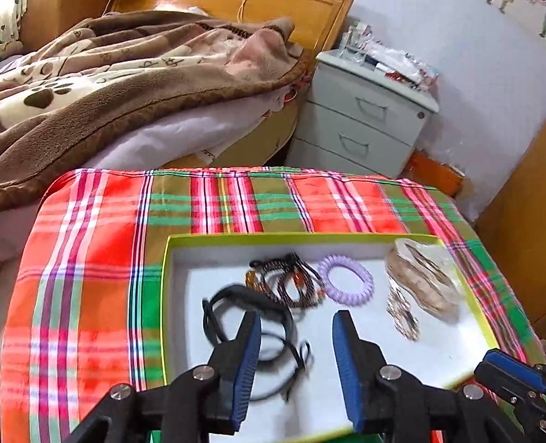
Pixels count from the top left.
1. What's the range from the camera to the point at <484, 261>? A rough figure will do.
around 32 centimeters
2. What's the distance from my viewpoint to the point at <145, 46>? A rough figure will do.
around 72 centimeters
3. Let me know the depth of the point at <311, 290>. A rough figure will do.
around 22 centimeters
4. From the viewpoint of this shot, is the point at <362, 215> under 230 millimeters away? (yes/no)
no
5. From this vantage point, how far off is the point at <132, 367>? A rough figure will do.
around 15 centimeters
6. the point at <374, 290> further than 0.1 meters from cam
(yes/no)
yes
